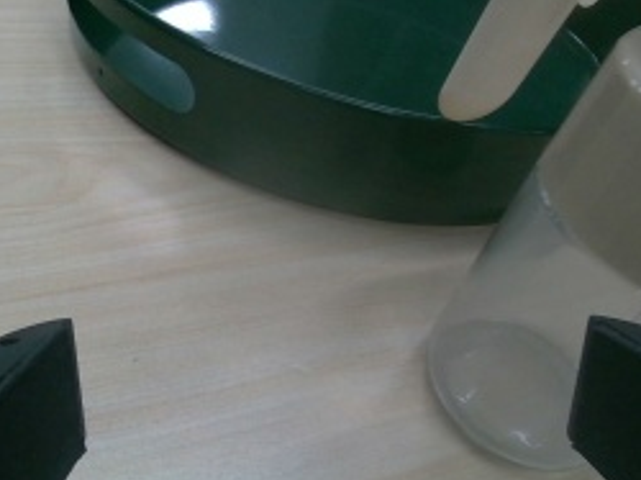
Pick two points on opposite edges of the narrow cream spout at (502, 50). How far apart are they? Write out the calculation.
Real size ≈ 1.9 cm
Edges: (475, 31), (529, 70)
Size in pixels = sqrt((529 - 475)^2 + (70 - 31)^2) = 67 px
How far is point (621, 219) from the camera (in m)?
0.102
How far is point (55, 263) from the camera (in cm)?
18.4
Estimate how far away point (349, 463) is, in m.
0.157
